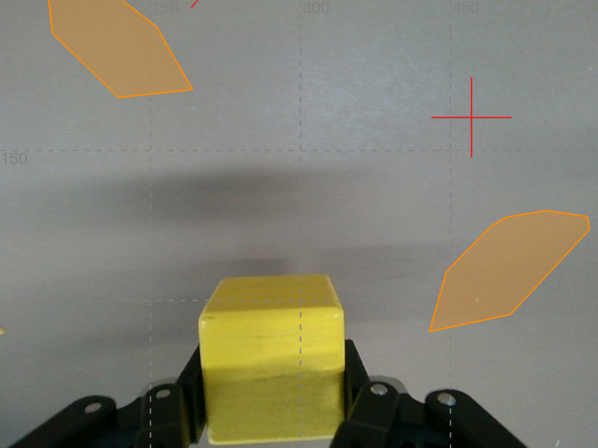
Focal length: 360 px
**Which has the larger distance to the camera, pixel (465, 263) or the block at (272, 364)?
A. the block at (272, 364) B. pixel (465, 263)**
B

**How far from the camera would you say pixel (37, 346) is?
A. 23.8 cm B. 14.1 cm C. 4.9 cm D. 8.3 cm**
A

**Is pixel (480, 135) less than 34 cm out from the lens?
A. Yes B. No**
A

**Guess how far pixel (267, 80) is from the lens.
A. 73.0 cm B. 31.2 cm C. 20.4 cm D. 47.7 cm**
C

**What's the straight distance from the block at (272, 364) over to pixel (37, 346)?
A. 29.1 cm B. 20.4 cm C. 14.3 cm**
B

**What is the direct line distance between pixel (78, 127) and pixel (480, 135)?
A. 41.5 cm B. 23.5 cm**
B

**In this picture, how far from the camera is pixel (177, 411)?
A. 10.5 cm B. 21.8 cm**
A

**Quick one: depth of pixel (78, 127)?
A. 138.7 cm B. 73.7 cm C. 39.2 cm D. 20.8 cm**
D

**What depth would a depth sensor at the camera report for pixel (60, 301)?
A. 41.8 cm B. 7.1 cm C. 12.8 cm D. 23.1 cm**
D

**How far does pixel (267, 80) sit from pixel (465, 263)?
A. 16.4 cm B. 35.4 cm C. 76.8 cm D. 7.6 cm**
A

